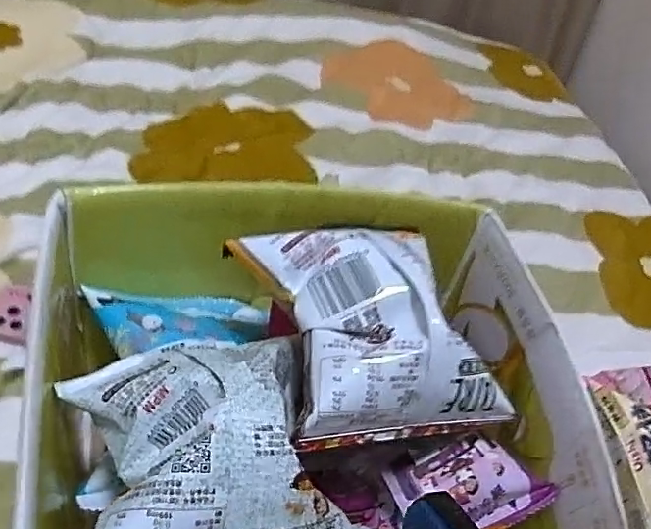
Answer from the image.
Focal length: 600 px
Input: Between the surface at column 453, row 117 and the surface at column 149, row 460, which is nearer the lens? Reply in plain English.
Output: Comparing the surface at column 149, row 460 with the surface at column 453, row 117, the nearer to the camera is the surface at column 149, row 460.
Input: Distance of the surface at column 458, row 170 from the lens (inches)? Reply in plain English.
Output: Looking through the camera, the surface at column 458, row 170 is about 37.6 inches away.
Input: Estimate the camera's range to the surface at column 4, row 66. I need it in inches. Reply in plain English.
Output: From the lens, the surface at column 4, row 66 is about 31.8 inches away.
Input: Where along the depth axis is the surface at column 290, row 473, counting from the camera (inches)? Reply in plain English.
Output: The camera's distance to the surface at column 290, row 473 comes out to 7.9 inches.
Input: If I'm looking through this camera, how far away is the surface at column 122, row 457 (inches)? Reply in plain English.
Output: Relative to the camera, the surface at column 122, row 457 sits at a depth of 8.1 inches.
Input: What's the camera's distance to the surface at column 5, row 78 (inches)? Reply in plain English.
Output: In camera coordinates, the surface at column 5, row 78 has a depth of 31.4 inches.
Input: What's the straight distance from the surface at column 149, row 460 over to the surface at column 453, row 117 (inches)? Reply in plain English.
Output: The distance separating the surface at column 149, row 460 and the surface at column 453, row 117 is roughly 38.1 inches.
